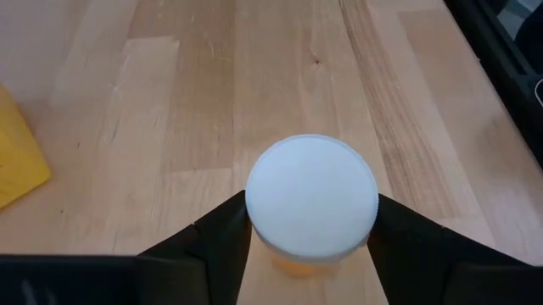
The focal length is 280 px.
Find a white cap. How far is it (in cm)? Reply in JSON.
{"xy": [311, 196], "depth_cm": 8.6}
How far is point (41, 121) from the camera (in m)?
0.194
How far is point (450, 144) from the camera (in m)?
0.171
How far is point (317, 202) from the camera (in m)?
0.085
